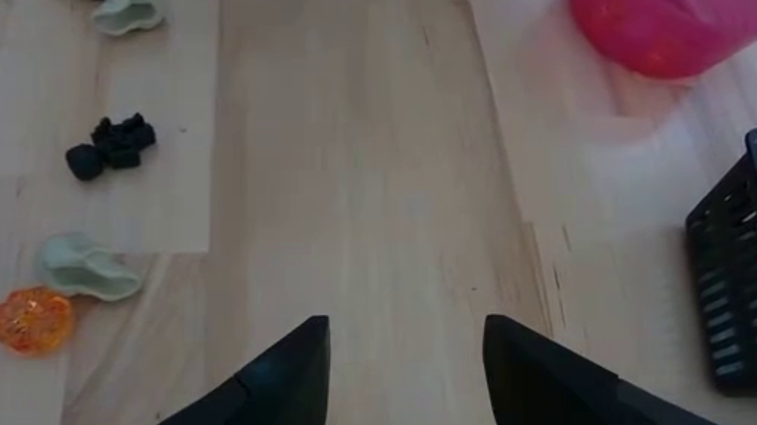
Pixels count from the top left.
How far does the arm still need to advance before the fingertips are even with the black trinket at pixel [112, 143]? Tell me briefly.

Approximately 10.4 centimetres.

Looking at the image, is the black trinket at pixel [112, 143] situated on the gripper's left or right? Tell me briefly.

Left, as far as I can tell.

